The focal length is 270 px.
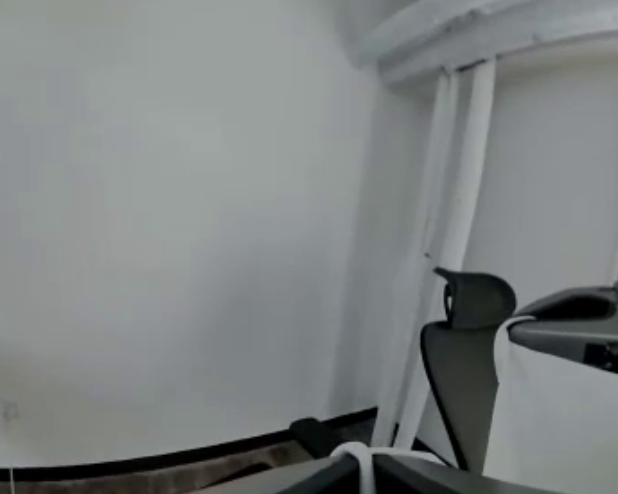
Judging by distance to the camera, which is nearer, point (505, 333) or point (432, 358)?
point (505, 333)

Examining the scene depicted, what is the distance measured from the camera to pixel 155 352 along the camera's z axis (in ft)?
3.323

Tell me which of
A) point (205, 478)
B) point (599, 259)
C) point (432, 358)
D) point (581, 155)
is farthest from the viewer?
point (205, 478)

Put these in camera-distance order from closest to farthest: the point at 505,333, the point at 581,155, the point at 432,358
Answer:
1. the point at 505,333
2. the point at 432,358
3. the point at 581,155

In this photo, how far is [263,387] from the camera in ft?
3.998

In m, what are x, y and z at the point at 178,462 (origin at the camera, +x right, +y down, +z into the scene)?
(-0.699, 0.991, 1.028)

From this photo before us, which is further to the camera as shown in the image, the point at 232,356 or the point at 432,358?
the point at 232,356

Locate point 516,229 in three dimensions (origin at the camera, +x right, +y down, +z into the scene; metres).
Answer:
(0.841, -0.121, 0.945)

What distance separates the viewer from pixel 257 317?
120.1 cm

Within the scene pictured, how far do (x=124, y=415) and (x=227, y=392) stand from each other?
471 mm

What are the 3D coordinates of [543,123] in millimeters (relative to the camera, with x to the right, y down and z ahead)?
(941, -601, 902)

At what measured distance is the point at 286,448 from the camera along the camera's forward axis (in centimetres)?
123.8

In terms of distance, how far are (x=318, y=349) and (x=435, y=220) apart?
33.76 inches

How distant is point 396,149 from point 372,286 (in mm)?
775

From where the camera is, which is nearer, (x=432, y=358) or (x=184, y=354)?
(x=432, y=358)

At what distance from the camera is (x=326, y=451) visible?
460 millimetres

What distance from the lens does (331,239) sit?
1341 mm

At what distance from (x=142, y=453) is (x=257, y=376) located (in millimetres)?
676

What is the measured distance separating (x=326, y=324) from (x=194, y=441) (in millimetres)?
882

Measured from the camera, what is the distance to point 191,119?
3.438 feet

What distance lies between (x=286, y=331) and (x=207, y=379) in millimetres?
427

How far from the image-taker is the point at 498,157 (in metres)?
1.083

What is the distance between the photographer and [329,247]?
4.395ft
